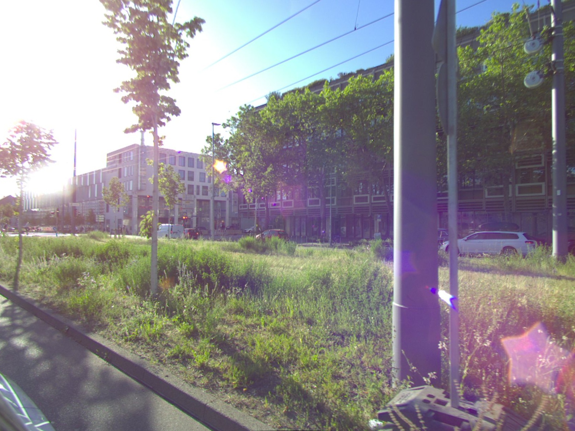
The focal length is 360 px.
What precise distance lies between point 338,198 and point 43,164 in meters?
38.7

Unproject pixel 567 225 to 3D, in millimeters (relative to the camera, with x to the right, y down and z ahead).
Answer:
(24283, 829, 30453)

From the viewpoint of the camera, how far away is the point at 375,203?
4209cm

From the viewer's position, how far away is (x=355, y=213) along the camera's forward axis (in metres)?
44.2

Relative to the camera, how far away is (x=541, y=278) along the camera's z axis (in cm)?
827

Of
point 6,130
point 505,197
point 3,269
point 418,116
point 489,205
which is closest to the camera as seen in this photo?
point 418,116

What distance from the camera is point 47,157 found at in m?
13.7

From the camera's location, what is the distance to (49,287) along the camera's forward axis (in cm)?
777

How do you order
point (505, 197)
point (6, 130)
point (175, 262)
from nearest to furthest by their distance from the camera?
point (175, 262), point (6, 130), point (505, 197)

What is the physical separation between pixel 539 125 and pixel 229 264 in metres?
30.4

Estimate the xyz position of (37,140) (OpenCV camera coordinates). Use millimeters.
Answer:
(-8742, -2553, 12778)

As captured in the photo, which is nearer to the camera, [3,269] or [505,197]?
[3,269]

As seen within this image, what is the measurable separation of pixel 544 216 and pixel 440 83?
3719cm

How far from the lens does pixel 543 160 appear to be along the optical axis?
3084cm

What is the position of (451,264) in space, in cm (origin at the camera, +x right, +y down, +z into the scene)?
(530, 153, 1143)

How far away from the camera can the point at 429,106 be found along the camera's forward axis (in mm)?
2831

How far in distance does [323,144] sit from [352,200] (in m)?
11.4

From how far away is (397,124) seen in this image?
10.0ft

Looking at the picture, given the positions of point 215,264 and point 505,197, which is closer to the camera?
point 215,264

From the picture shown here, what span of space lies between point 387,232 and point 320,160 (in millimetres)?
13611

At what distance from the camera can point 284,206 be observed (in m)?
53.7

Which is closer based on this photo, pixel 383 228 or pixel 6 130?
pixel 6 130

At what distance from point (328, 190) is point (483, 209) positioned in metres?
17.1
